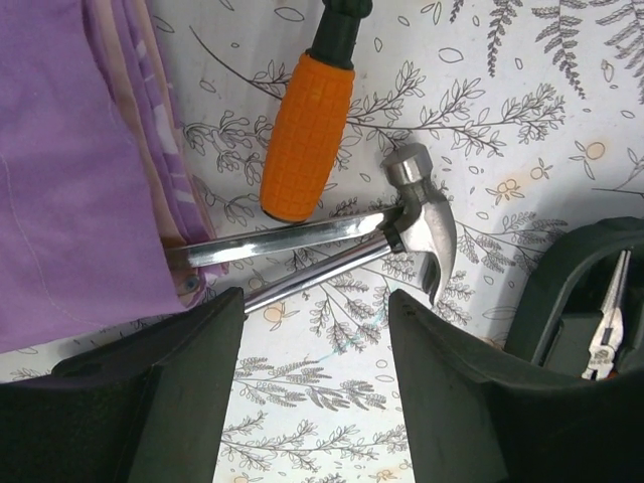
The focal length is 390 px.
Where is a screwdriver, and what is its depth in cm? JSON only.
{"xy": [314, 110], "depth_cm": 13.5}
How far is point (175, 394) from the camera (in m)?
0.082
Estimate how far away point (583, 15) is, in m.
0.155
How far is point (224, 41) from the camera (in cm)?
15.2
